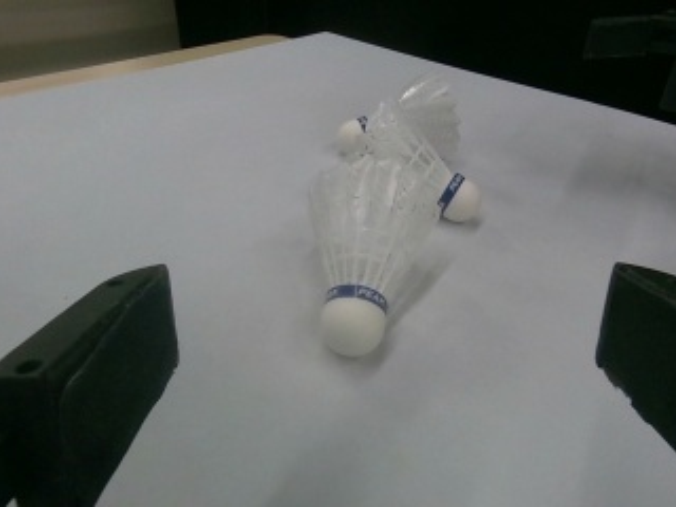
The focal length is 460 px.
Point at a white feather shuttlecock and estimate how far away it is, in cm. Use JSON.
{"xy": [396, 140], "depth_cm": 25.7}
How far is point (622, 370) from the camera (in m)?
0.08
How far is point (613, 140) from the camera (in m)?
0.40
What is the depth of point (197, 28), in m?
1.34
